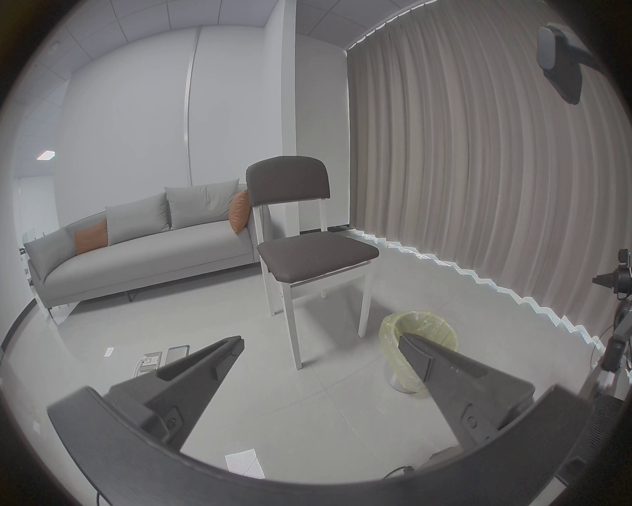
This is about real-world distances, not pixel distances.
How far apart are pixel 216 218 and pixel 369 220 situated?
1.789 m

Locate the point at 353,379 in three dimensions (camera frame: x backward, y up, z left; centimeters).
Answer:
(-55.8, -47.7, -13.8)

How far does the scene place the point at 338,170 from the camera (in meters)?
2.202

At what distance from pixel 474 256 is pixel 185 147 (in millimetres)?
2929

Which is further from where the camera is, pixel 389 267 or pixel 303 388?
pixel 389 267

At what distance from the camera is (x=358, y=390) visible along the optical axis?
510mm

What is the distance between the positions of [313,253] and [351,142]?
7.398ft

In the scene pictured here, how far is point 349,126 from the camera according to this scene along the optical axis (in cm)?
204.5

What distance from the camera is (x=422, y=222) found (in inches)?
60.66

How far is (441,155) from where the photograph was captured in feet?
3.940

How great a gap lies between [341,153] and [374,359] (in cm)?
237.0

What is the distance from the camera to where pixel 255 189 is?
2.145 feet

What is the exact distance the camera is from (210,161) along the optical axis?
1455 mm

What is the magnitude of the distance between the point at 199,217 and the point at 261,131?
97.3cm

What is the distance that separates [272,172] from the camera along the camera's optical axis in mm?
669

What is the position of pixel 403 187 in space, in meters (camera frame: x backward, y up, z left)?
(-1.670, 0.727, -0.941)

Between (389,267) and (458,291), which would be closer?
(458,291)

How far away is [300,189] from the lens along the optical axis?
0.745 metres

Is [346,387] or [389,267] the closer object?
[346,387]

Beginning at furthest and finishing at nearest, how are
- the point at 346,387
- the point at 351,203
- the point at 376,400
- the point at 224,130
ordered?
1. the point at 351,203
2. the point at 224,130
3. the point at 346,387
4. the point at 376,400

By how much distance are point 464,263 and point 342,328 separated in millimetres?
1261

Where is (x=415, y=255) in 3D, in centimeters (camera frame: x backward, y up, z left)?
(-165.2, -0.5, -104.3)

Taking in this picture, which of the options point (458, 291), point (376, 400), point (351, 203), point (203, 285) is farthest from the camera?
point (351, 203)
